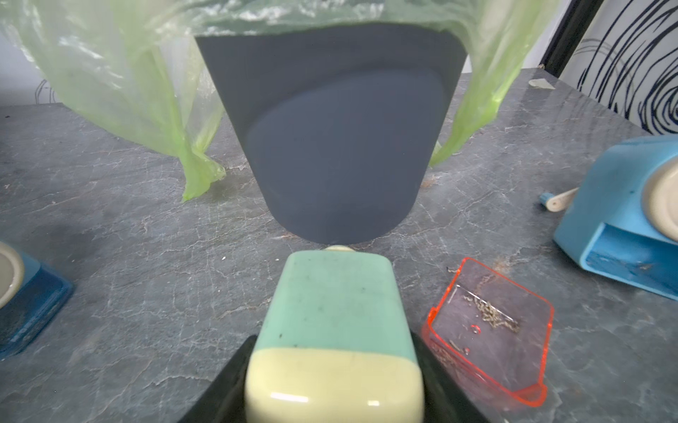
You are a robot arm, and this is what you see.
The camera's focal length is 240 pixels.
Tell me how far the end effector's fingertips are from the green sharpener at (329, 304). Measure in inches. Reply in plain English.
Right now, the green sharpener at (329, 304) is 1.2 in from the gripper tips.

